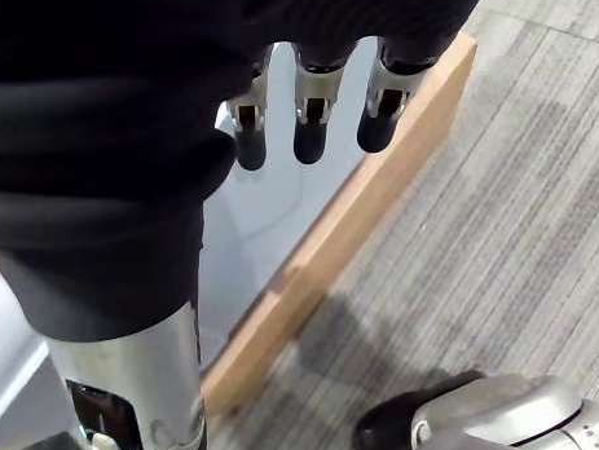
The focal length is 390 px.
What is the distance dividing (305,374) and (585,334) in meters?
0.361

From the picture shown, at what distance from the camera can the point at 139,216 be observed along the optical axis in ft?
0.169

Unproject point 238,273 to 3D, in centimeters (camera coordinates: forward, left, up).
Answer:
(35.7, 5.7, -4.4)

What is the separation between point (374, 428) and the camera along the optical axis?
53.4cm

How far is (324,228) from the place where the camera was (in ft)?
1.506

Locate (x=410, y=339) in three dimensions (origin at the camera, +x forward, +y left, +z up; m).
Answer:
(0.576, -0.154, -0.162)

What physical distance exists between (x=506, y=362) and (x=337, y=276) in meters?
0.245

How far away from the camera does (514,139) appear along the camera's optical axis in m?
0.621

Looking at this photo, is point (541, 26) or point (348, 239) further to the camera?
point (541, 26)

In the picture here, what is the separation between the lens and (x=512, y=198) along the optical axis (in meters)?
0.599

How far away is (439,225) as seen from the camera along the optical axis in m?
0.610

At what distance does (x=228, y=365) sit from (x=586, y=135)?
57.3 centimetres

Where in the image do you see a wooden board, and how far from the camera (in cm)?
[339, 233], 48.6 cm

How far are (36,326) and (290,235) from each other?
36.5 cm

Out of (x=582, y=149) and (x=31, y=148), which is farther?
(x=582, y=149)

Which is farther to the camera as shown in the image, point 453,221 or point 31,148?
point 453,221

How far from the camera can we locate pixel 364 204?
1.642 ft

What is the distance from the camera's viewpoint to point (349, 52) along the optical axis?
0.353ft
